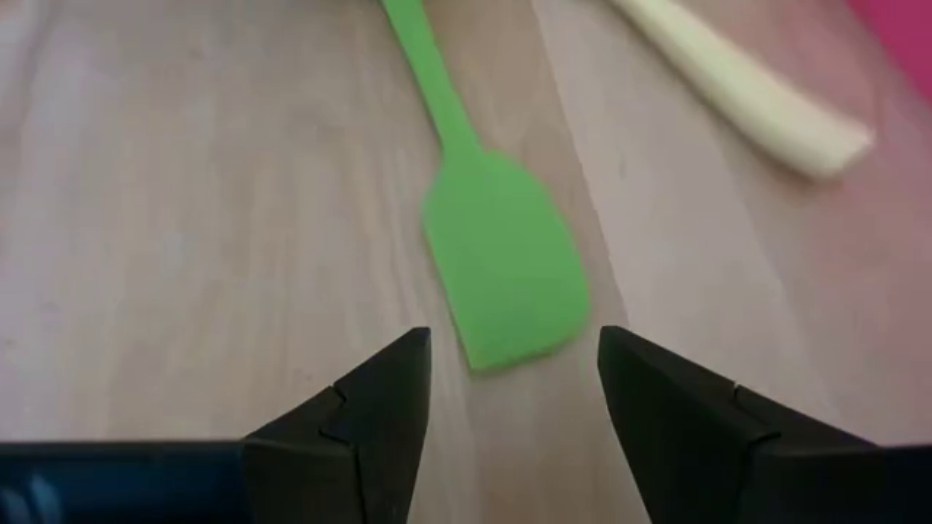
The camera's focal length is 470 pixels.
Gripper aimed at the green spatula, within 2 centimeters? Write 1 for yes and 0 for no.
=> 1
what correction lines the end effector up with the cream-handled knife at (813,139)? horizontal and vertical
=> Right: 9.2 centimeters / up: 4.2 centimeters.
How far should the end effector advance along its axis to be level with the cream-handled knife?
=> 4.8 centimeters.
